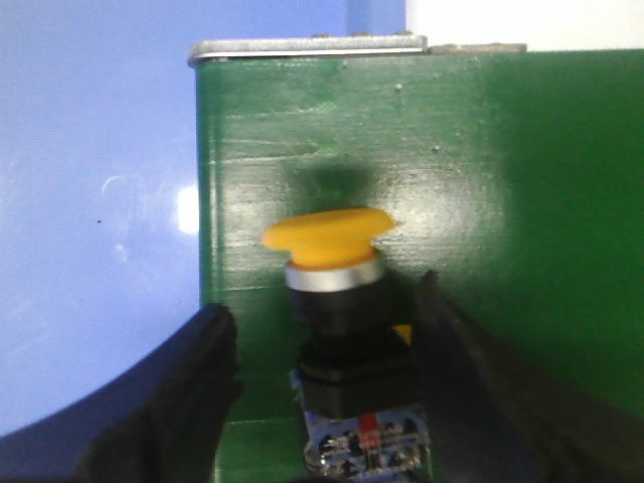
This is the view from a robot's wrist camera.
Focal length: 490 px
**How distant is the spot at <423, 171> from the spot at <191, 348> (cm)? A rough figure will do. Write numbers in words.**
Ten centimetres.

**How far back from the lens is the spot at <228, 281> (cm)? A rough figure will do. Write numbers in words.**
Seventeen centimetres.

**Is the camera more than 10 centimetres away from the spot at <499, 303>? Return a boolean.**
True

